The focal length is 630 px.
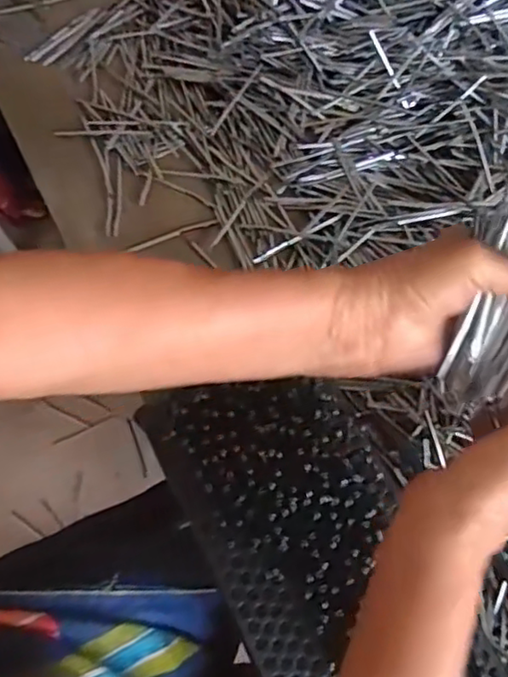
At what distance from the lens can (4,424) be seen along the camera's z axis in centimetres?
108.8

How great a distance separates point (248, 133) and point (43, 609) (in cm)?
46.6

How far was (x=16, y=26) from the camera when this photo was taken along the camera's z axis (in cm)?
72.9

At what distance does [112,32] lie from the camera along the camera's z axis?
0.708m

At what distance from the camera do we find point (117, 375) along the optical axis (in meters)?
0.339

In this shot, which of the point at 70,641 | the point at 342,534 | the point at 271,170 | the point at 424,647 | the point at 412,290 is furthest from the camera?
the point at 271,170

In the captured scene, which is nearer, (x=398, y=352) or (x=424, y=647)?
(x=424, y=647)

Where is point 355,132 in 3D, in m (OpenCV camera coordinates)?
(0.113, -0.225, 0.653)

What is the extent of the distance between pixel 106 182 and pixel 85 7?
24.5 centimetres

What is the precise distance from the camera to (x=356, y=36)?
65.2cm

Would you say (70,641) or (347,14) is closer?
(70,641)

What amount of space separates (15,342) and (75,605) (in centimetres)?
27.3

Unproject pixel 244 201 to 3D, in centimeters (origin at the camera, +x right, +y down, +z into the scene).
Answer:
(-0.5, -14.2, 63.6)

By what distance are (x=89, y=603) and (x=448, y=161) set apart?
51.7cm

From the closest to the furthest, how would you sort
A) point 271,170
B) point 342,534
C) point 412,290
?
point 412,290 → point 342,534 → point 271,170

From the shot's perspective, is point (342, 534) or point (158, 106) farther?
point (158, 106)

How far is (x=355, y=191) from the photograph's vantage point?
626mm

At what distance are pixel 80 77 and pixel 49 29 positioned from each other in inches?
2.97

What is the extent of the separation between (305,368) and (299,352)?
0.45 inches

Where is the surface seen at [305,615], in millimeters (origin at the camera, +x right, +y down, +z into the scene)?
(39, 185, 438)

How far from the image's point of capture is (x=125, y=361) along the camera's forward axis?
0.330 metres

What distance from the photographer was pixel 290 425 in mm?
442

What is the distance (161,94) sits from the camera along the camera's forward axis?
68.1 centimetres
